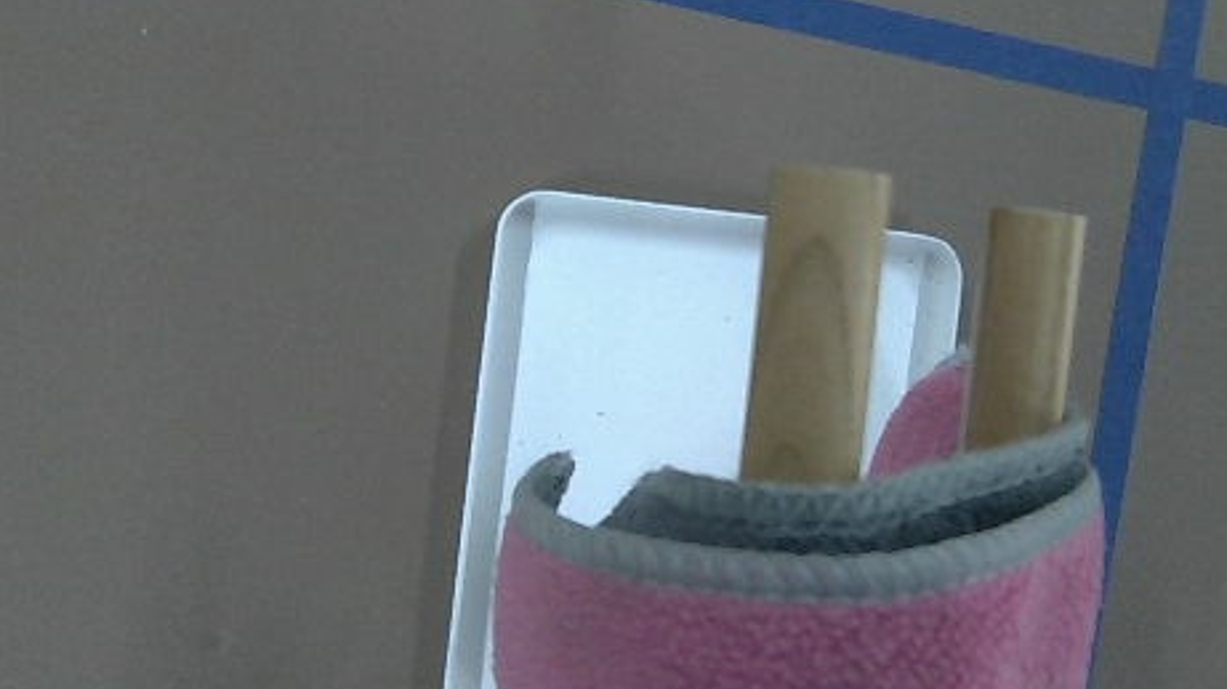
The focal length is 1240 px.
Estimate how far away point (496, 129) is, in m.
0.27
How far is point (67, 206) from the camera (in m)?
0.26
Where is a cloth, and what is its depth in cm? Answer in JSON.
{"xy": [818, 682], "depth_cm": 12.6}
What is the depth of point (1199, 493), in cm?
30.1
